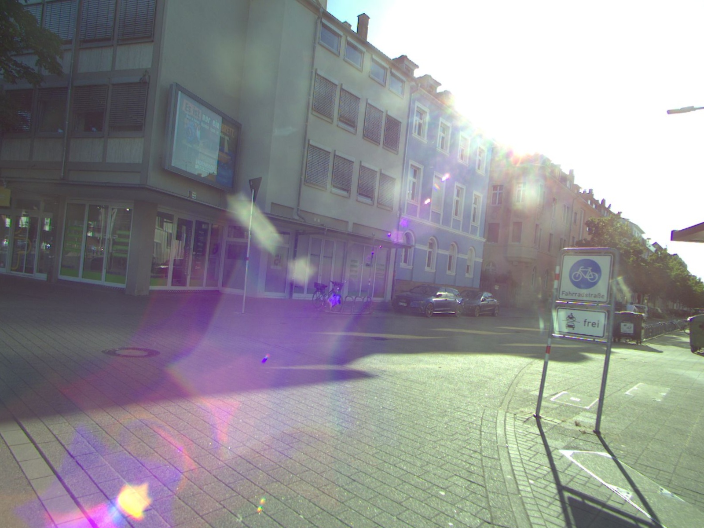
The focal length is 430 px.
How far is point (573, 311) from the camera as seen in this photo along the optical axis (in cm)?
552

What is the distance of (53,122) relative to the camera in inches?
666

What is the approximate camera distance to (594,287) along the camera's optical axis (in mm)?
5405

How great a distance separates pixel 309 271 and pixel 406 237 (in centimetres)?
1202

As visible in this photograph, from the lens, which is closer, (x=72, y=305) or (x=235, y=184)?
(x=72, y=305)

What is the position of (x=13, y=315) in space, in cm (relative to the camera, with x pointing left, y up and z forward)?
(668, -99, 855)

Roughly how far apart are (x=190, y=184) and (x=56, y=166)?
469 cm

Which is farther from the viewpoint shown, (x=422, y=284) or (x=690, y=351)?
(x=422, y=284)

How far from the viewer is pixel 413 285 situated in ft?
86.7

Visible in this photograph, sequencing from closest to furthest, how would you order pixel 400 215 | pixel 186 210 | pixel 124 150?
pixel 124 150
pixel 186 210
pixel 400 215

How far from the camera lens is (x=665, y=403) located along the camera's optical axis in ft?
23.0

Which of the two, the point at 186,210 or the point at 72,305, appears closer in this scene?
the point at 72,305

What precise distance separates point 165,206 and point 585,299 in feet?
45.3

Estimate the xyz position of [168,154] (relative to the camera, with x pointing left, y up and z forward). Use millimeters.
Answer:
(6035, 3458, 14359)

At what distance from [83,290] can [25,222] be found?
19.6 feet

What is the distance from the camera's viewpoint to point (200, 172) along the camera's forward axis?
16038 mm

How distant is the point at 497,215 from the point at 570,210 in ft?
42.4

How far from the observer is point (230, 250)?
18797 millimetres

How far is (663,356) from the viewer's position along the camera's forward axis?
14527mm

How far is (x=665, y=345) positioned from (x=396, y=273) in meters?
13.0

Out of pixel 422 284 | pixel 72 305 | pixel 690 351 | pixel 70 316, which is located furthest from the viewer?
pixel 422 284

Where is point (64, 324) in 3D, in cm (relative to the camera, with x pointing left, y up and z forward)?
(545, -111, 819)

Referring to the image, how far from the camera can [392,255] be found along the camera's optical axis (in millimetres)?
24547
